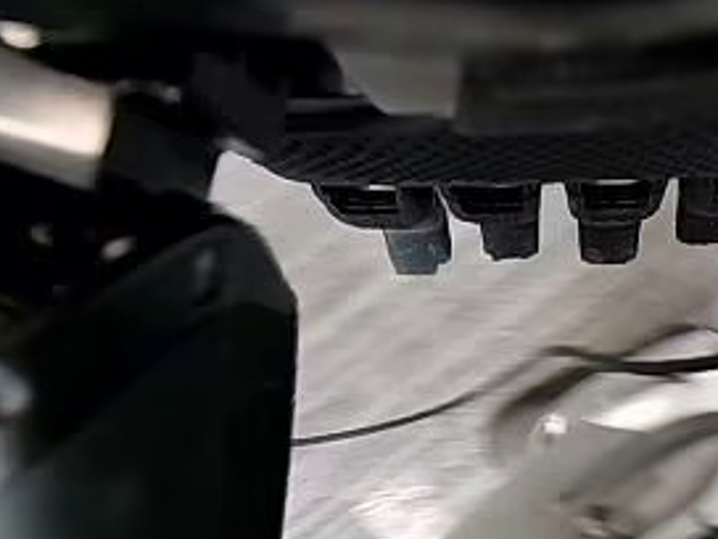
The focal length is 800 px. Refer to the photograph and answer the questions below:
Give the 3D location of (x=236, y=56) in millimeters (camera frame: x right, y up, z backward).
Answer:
(-7, 12, -52)

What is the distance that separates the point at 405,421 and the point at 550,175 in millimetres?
529

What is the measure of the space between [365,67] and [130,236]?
1.9 centimetres

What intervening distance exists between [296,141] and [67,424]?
1.00 inches

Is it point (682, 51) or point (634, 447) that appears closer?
point (682, 51)

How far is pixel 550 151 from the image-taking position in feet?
0.218

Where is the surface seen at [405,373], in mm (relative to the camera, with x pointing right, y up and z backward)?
(33, -76, -588)

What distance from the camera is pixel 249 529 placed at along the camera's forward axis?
6.9cm

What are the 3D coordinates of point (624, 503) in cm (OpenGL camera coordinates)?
(4.8, -4.2, -13.7)

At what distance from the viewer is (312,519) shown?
0.612 m

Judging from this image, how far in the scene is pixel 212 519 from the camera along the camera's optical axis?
6.5cm

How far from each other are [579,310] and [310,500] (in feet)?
0.821

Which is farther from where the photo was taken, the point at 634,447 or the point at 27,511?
the point at 634,447

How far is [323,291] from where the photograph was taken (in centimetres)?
60.3

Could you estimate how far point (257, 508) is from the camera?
0.228 feet

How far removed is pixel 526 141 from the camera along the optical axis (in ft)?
0.208

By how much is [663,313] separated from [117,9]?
541 mm

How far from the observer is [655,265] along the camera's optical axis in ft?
1.778

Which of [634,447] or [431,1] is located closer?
[431,1]

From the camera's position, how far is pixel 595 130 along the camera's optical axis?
5.8cm
